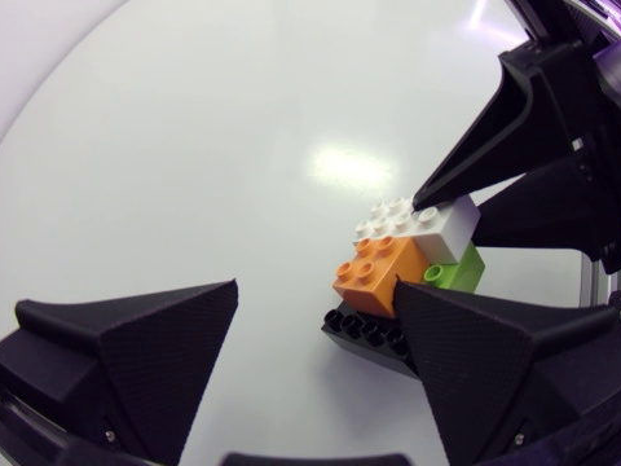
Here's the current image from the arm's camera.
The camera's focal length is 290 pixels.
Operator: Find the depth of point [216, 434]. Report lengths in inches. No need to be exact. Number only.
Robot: 6
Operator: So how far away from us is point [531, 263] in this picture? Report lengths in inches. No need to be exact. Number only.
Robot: 8
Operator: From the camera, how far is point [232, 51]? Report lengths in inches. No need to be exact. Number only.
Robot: 11
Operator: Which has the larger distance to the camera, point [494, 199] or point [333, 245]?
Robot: point [333, 245]
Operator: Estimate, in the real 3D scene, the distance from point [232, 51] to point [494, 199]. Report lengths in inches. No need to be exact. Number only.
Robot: 12
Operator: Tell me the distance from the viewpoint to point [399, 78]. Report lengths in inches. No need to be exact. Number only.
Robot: 10
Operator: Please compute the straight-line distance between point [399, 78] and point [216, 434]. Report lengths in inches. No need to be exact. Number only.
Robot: 14
